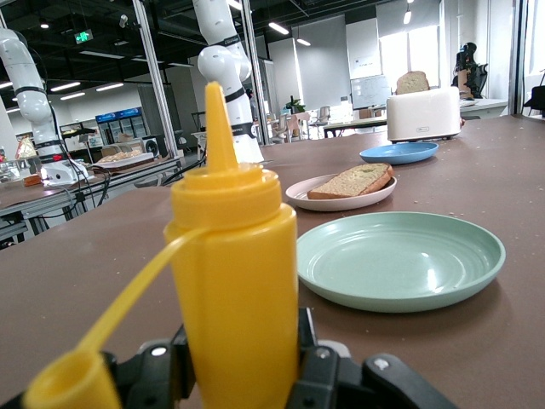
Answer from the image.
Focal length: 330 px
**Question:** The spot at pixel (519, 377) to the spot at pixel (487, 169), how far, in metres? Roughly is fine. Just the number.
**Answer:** 0.56

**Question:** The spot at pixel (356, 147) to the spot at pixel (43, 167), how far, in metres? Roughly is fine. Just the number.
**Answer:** 1.38

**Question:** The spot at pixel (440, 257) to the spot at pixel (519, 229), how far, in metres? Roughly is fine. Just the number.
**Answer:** 0.13

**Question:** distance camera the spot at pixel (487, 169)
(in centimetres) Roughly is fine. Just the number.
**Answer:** 65

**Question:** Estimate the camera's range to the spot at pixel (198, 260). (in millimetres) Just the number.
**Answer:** 96

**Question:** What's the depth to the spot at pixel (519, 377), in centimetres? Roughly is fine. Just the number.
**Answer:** 19

